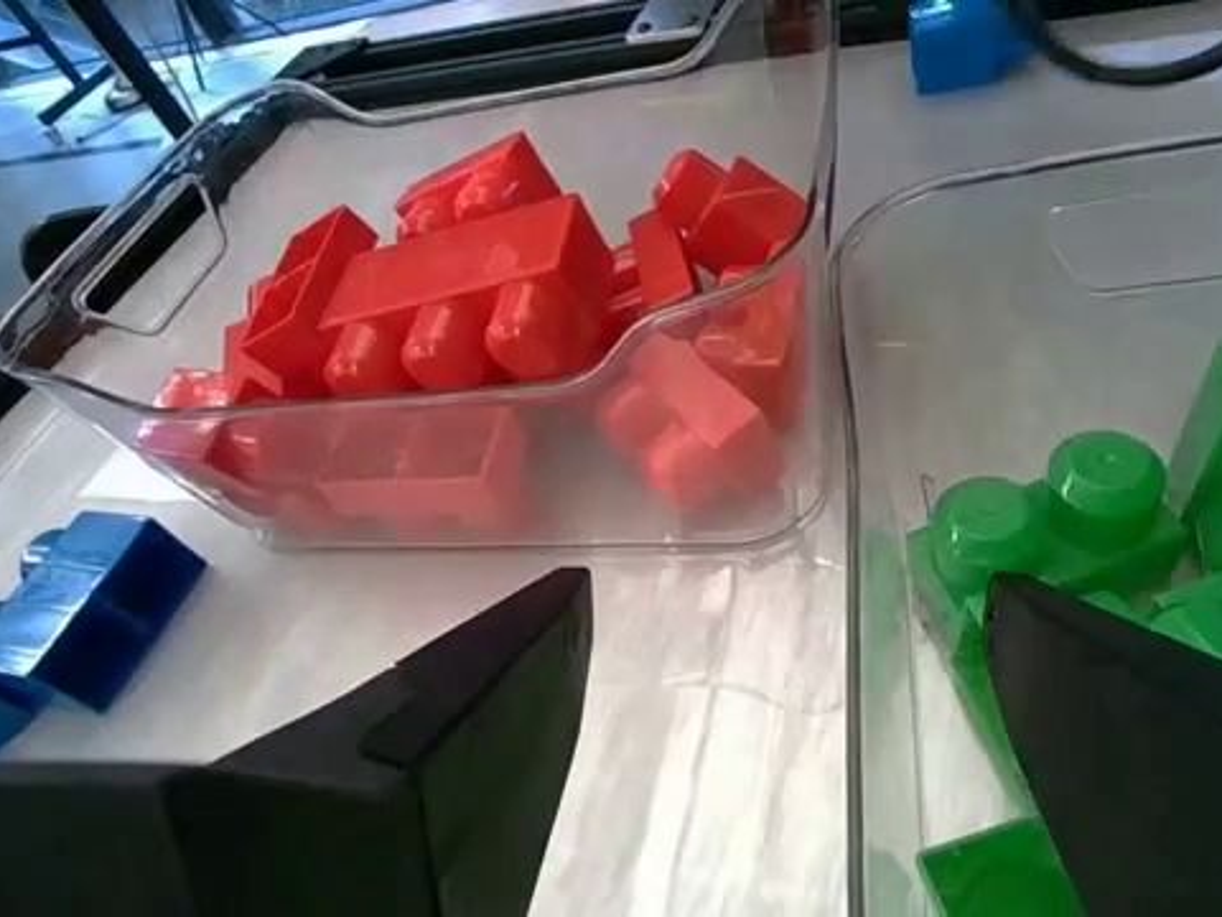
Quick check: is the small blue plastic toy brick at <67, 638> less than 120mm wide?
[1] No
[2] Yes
[2] Yes
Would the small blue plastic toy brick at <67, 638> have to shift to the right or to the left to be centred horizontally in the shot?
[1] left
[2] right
[2] right
